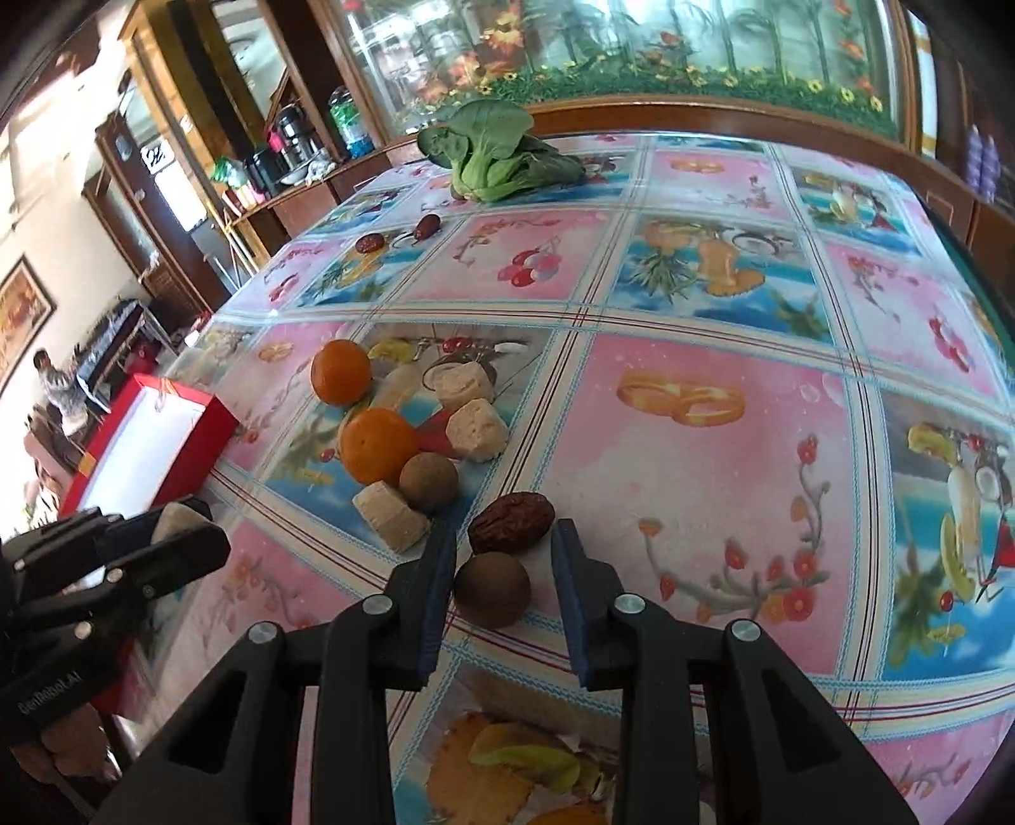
Operator: How far should the orange at 379,439 move left/right, up/down and forward/back, in the camera's frame, to reach where the brown round fruit at 428,482 is? (Unit: meters) Round it.
Robot: 0.02 meters to the right / 0.01 meters down / 0.01 meters back
Operator: Suppose the fingers open to 0.05 meters. Is the brown round fruit at 428,482 too wide to slip between them? (Y/N)
Robot: N
